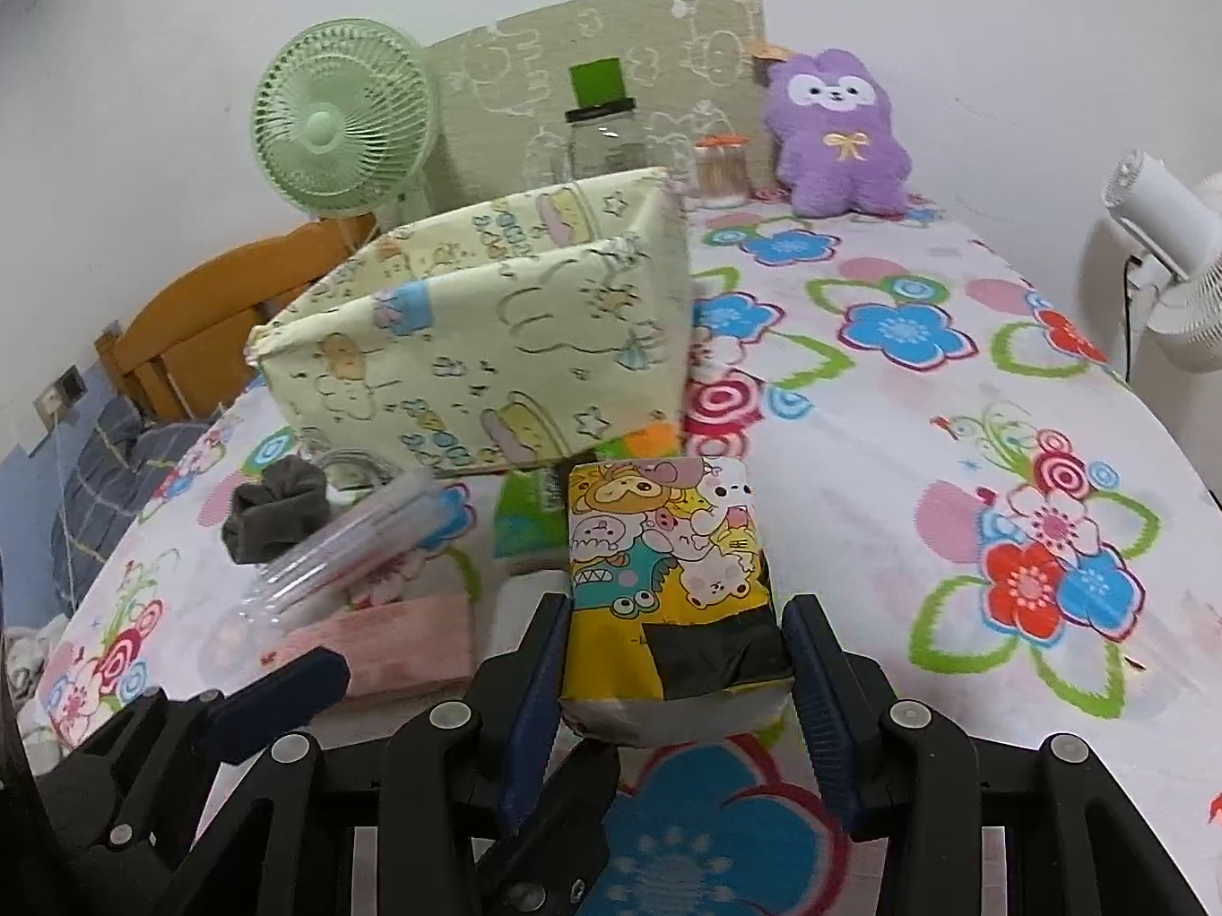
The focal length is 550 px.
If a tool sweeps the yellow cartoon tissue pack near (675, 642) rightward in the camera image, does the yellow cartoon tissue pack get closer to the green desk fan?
no
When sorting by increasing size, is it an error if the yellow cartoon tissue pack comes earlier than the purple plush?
no
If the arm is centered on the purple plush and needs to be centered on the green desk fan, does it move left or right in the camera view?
left
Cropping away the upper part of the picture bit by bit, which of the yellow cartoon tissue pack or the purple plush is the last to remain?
the yellow cartoon tissue pack
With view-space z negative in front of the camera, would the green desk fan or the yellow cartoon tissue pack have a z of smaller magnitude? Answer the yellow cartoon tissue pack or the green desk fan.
the yellow cartoon tissue pack
